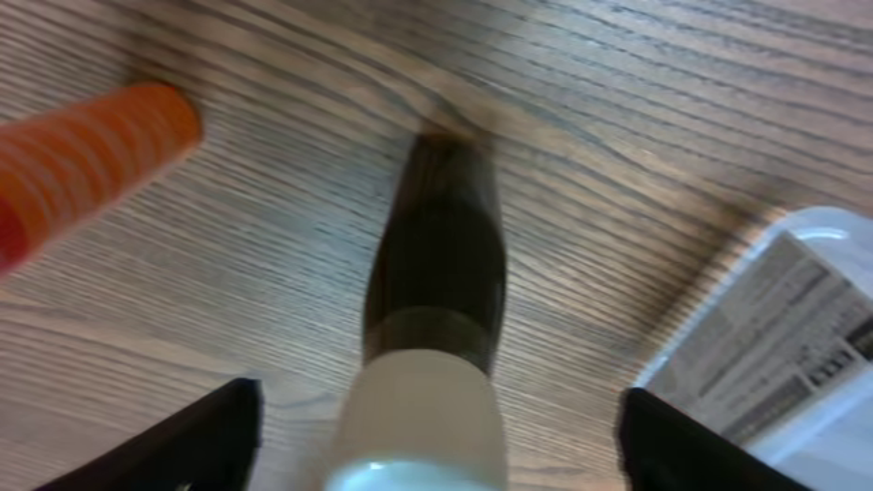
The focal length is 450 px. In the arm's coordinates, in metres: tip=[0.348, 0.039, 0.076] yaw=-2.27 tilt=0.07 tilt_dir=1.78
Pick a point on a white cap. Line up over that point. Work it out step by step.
White cap: at (420, 415)
Spot straight below the gripper: (446, 228)
Offset right in the image: about 0.000 m
Offset up in the image: about 0.022 m (as if seen from straight overhead; perspective puts the point's pixel below the landing spot)
Image right, in the arm's axes = (cos(yaw), sin(yaw)) = (cos(-2.27), sin(-2.27)) = (-0.644, -0.765)
Image up, in the arm's axes = (-sin(yaw), cos(yaw)) = (0.765, -0.644)
Move = offset right * image right + offset up * image up = 0.000 * (-0.644, -0.765) + 0.022 * (0.765, -0.644) = (0.017, -0.014) m
New position = tip + move = (0.348, 0.039) + (0.017, -0.014) = (0.365, 0.025) m
Length of the move = sqrt(0.017^2 + (-0.014)^2) = 0.022 m
Already lined up (within 0.02 m)? 0.022 >= 0.02, so no
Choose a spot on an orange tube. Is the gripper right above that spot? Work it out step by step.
Orange tube: at (89, 156)
Spot straight below the gripper: (446, 228)
Offset right in the image: about -0.088 m
Offset up in the image: about 0.041 m
Image right, in the arm's axes = (cos(yaw), sin(yaw)) = (cos(-2.27), sin(-2.27)) = (-0.644, -0.765)
Image up, in the arm's axes = (-sin(yaw), cos(yaw)) = (0.765, -0.644)
Move = offset right * image right + offset up * image up = -0.088 * (-0.644, -0.765) + 0.041 * (0.765, -0.644) = (0.088, 0.041) m
New position = tip + move = (0.348, 0.039) + (0.088, 0.041) = (0.436, 0.080) m
Length of the move = sqrt(0.088^2 + 0.041^2) = 0.097 m
Lined up (within 0.02 m)? 0.097 >= 0.02, so no
